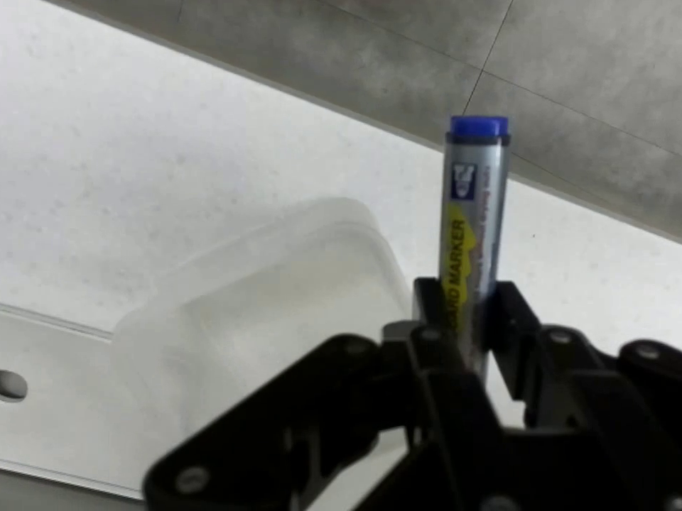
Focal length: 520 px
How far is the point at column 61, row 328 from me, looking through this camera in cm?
27

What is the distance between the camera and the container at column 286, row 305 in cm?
29

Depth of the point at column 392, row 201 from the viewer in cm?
27

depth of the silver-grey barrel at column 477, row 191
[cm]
15

